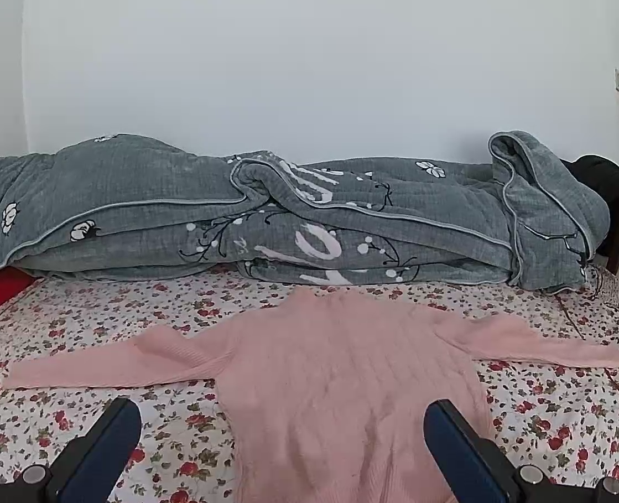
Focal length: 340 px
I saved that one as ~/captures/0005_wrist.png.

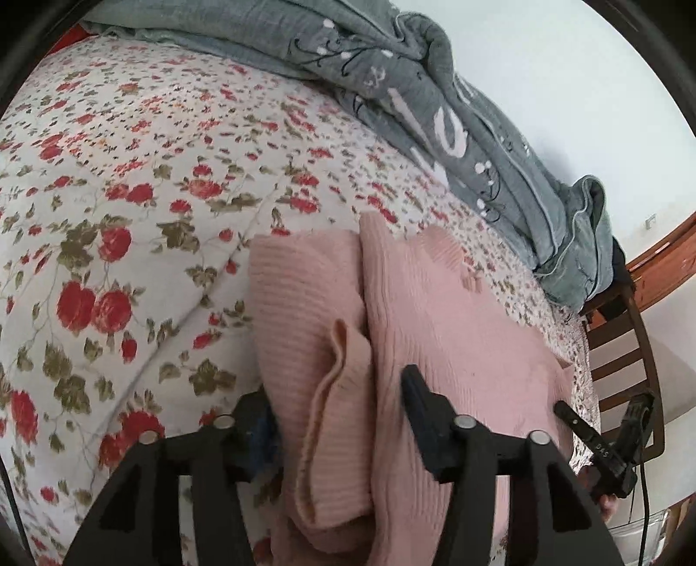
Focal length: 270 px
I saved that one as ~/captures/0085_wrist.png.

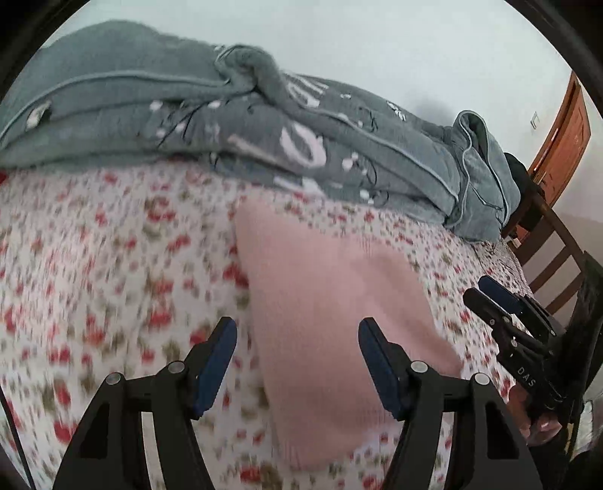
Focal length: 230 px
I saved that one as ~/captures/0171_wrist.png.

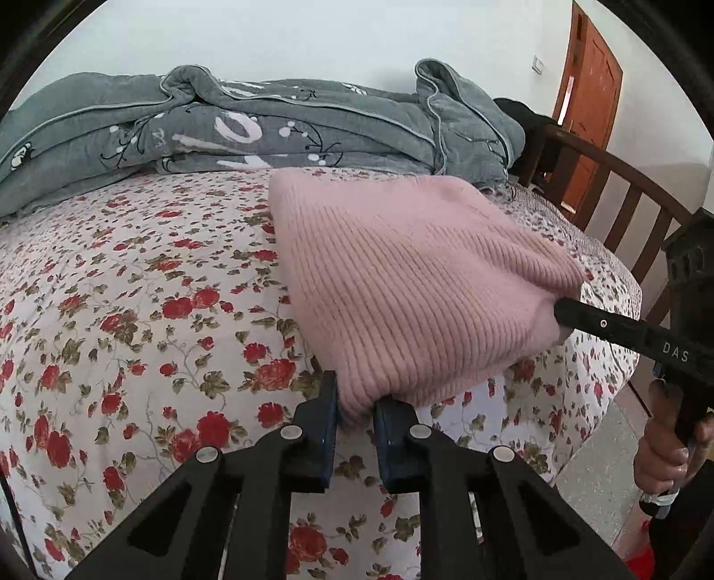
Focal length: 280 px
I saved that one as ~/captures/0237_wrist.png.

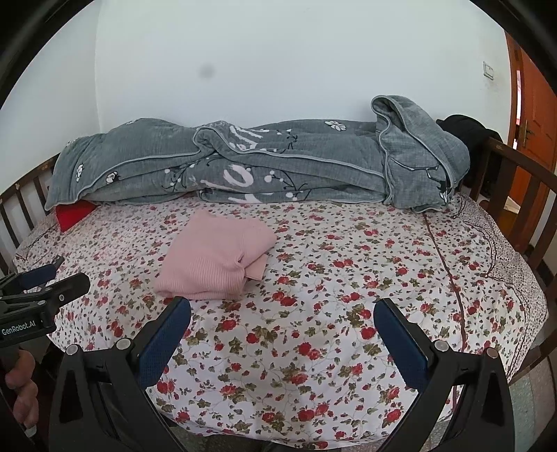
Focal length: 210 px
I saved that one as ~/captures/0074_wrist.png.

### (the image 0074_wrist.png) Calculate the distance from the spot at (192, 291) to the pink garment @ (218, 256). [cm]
Approx. 7.8 cm.

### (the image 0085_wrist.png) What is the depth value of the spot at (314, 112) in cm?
Approx. 29.6 cm.

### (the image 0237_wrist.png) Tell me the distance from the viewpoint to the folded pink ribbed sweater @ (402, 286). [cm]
Approx. 12.0 cm.

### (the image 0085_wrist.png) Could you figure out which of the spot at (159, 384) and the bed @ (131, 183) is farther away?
The bed @ (131, 183).

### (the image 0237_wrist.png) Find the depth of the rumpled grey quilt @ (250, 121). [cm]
Approx. 40.0 cm.

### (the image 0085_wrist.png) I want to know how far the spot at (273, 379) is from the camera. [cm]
Approx. 10.1 cm.

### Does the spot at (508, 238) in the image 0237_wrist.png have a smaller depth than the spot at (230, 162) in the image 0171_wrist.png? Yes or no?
Yes.

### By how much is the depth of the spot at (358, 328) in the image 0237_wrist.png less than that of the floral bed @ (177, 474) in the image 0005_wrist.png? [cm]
17.3 cm.

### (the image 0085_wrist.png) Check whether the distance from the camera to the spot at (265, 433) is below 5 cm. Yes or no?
No.

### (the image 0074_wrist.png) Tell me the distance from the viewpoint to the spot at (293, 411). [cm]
Approx. 21.7 cm.

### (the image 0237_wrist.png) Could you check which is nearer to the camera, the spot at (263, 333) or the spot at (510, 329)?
The spot at (510, 329).

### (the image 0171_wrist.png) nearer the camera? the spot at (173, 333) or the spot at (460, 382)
The spot at (460, 382).

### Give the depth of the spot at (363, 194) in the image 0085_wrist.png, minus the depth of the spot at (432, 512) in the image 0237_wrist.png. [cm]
20.0 cm.

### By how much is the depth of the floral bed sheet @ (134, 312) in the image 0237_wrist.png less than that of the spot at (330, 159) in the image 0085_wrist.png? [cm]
10.9 cm.

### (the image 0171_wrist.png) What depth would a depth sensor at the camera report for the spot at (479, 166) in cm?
Approx. 45.8 cm.

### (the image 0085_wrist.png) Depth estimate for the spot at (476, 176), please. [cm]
Approx. 41.3 cm.

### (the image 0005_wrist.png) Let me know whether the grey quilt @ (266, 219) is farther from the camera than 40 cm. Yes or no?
Yes.

